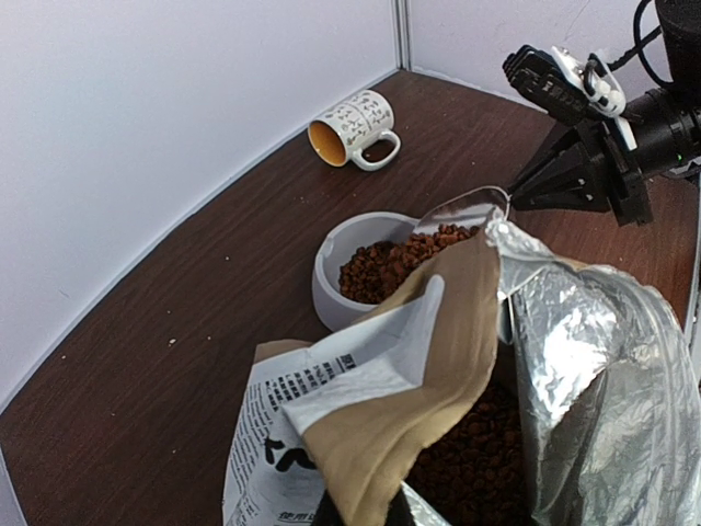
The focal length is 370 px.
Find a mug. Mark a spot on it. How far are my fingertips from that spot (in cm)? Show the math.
Where the fingertips would meet: at (363, 466), depth ~ 9.3 cm
Mug: at (362, 121), depth ~ 52.9 cm
Ahead = object depth - fingertip depth = 52.9 - 9.3 = 43.6 cm
Right of the fingertips ~ 0.2 cm
Down from the fingertips ~ -28.7 cm
Distance = sqrt(ahead**2 + right**2 + down**2) = sqrt(43.6**2 + 0.2**2 + (-28.7)**2) = 52.2 cm
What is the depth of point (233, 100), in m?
0.55
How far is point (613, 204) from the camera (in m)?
0.22
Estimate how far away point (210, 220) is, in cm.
54.8
